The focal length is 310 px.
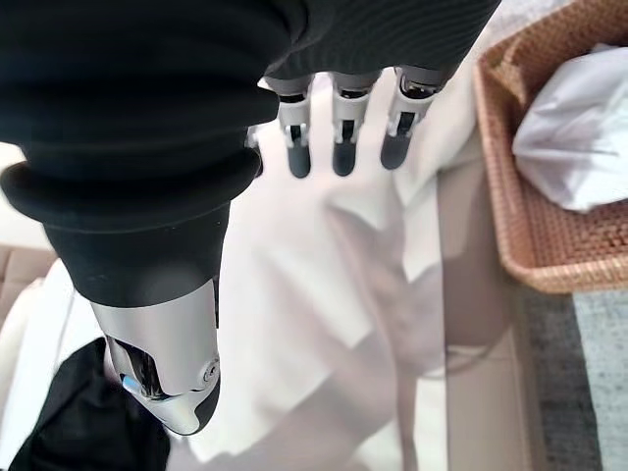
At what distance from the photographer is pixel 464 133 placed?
0.38 metres

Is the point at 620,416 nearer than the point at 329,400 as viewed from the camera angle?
No

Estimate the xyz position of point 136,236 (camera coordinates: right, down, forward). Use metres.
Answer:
(-0.033, -0.003, 0.061)

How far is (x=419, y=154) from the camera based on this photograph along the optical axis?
36.4cm

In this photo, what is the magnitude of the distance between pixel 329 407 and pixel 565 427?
0.36 meters

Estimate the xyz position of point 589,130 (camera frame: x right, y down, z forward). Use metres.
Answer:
(0.299, -0.126, 0.319)

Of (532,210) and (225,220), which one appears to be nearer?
(225,220)

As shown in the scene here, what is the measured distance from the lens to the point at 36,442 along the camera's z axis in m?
0.31

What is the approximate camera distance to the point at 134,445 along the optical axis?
30.6 centimetres

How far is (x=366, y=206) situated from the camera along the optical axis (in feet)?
1.11

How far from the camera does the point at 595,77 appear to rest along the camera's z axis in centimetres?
30.3

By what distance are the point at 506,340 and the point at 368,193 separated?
0.21 meters

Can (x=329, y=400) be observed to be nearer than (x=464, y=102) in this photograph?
Yes

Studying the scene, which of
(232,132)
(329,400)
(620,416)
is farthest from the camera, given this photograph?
(620,416)

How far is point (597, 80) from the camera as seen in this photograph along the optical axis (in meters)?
0.30

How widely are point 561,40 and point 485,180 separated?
0.17m

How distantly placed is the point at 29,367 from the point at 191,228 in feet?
3.81

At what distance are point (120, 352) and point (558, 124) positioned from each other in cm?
44.5

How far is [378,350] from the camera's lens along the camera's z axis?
314 mm

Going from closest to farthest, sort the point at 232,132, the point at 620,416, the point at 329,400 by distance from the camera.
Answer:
the point at 232,132 < the point at 329,400 < the point at 620,416

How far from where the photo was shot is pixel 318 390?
289 millimetres

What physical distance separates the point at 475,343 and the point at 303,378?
7.31 inches

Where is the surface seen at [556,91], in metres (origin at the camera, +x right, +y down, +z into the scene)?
(0.274, -0.171, 0.330)
